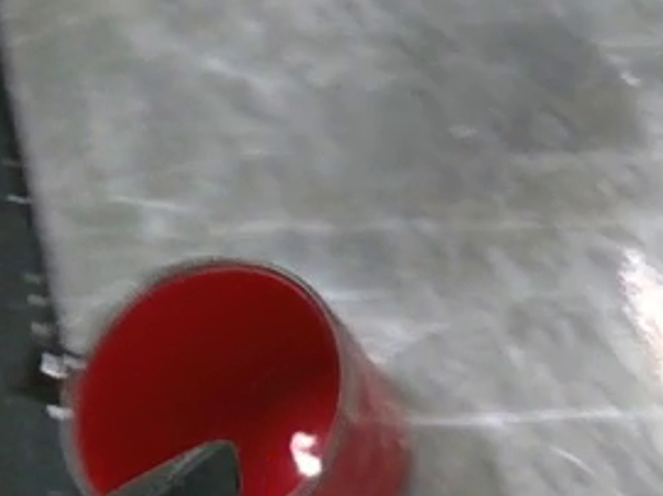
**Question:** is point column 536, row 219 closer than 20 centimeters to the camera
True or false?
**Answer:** False.

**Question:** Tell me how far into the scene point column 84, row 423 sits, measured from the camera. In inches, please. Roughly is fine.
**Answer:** Estimated at 12 inches.

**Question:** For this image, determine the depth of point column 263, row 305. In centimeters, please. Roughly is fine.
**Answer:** Depth: 32 centimeters.

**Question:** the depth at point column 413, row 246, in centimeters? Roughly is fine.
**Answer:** 39 centimeters from the camera.

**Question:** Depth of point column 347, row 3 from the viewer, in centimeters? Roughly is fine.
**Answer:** 45 centimeters or so.

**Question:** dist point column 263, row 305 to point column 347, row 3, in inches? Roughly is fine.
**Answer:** 7 inches

